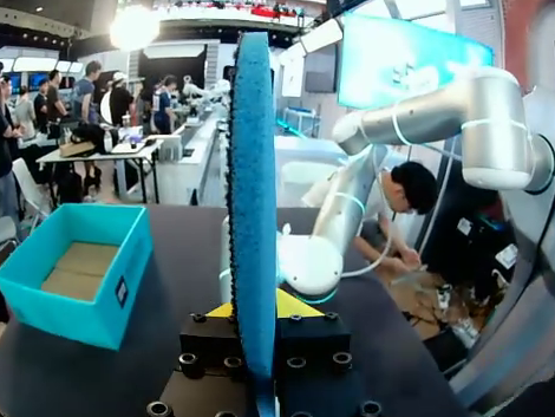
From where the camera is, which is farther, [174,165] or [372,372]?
[174,165]

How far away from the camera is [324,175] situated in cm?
161.0

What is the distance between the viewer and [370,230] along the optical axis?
139.5 centimetres

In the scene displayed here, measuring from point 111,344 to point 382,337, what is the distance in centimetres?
56.4

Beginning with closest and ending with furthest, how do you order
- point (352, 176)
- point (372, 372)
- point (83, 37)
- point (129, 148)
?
point (372, 372) < point (352, 176) < point (129, 148) < point (83, 37)

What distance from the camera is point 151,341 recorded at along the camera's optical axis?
1.321ft

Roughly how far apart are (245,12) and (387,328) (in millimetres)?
6934

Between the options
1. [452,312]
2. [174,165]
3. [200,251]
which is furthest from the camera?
[174,165]

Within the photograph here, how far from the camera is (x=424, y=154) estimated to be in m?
1.745

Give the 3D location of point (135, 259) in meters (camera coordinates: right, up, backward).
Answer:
(-0.336, -0.125, -0.518)

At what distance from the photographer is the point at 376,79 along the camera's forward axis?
132.0 centimetres

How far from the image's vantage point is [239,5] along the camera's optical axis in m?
4.726

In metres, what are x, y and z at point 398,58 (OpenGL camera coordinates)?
(0.760, 0.905, -1.204)

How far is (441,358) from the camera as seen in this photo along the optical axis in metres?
0.781

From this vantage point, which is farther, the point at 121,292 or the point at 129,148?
the point at 129,148

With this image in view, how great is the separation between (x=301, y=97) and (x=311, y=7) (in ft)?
8.399

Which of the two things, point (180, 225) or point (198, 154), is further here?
point (198, 154)

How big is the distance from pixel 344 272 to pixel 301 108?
20.081 feet

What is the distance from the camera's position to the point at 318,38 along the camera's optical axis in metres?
4.776

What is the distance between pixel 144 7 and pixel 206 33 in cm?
295.7

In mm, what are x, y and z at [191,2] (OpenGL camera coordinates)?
(-2087, 5100, -4384)

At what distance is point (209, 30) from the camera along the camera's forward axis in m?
5.345

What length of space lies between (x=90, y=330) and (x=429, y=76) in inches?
73.11
